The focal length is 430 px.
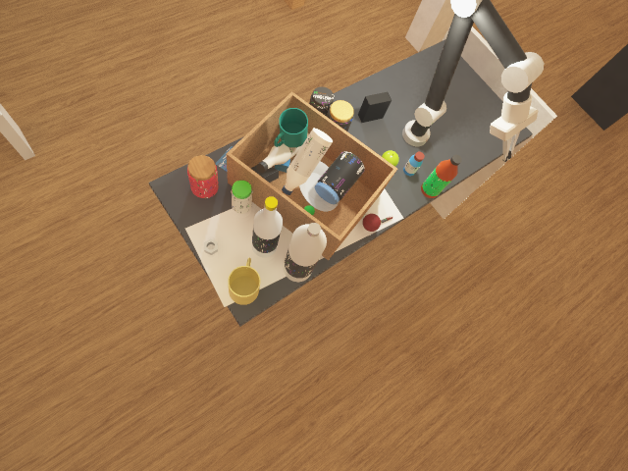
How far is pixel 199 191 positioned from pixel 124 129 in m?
1.246

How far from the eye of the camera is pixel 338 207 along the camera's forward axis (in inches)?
54.34

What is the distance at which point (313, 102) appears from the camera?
4.583ft

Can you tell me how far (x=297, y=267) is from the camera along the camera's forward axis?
3.763 feet

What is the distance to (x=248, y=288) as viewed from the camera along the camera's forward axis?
123.6 centimetres

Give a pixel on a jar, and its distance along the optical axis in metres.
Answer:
(203, 177), 1.207 metres

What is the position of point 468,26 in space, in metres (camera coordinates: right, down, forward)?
(0.401, -0.544, 1.114)

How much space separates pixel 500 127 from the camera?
3.850 ft

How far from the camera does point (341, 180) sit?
1.227m

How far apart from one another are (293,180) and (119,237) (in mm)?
1225

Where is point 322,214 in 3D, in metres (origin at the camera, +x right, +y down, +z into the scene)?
(0.026, -0.067, 1.362)

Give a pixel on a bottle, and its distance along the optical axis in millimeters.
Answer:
[267, 229], 1097 millimeters

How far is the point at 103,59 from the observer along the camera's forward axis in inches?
93.77

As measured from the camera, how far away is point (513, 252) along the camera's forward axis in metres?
2.355

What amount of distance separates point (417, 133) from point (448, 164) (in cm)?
23.3

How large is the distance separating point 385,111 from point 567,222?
5.280 ft

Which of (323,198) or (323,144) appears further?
(323,198)

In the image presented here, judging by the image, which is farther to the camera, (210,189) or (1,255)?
(1,255)

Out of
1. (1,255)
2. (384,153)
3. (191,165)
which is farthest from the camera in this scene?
(1,255)
